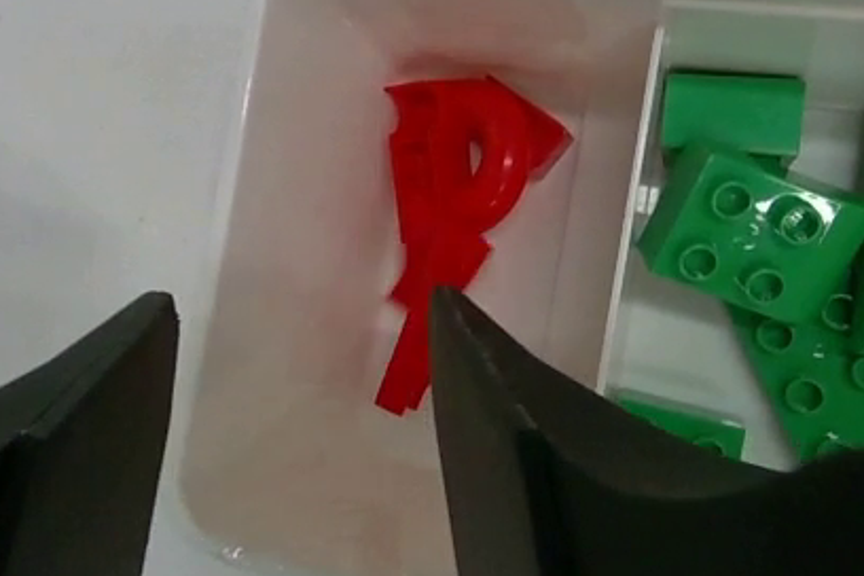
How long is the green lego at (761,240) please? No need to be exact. 4 centimeters
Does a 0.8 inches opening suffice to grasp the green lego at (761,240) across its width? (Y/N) N
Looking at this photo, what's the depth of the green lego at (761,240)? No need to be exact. 19 centimeters
